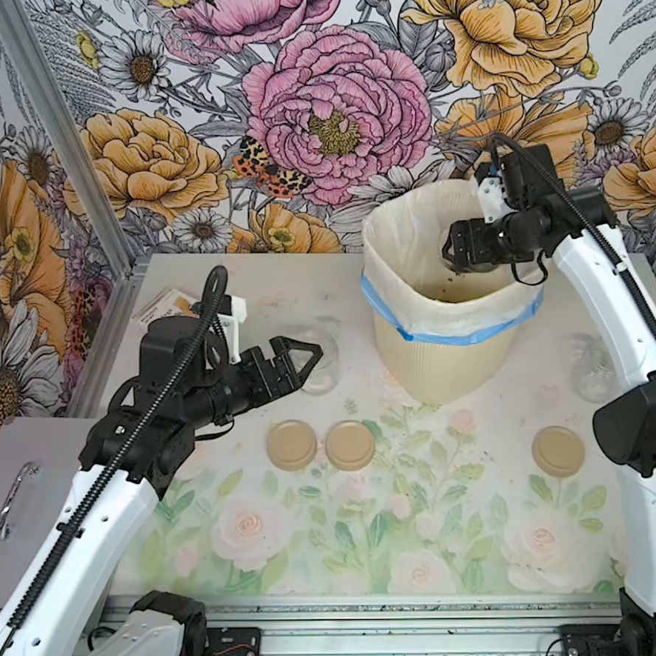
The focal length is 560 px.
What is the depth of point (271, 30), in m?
0.900
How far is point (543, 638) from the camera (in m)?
0.798
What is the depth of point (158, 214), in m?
1.187
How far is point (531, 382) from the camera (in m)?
1.049
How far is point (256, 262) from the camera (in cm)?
126.3
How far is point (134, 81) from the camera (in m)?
0.966
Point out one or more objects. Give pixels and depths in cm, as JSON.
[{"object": "beige trash bin", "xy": [437, 377], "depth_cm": 103.7}]
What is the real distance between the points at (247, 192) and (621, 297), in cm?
78.9
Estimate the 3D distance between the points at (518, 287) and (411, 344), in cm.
17.3
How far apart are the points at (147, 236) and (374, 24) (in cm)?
66.6
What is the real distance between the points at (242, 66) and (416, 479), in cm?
74.5
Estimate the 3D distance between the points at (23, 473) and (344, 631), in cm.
47.8
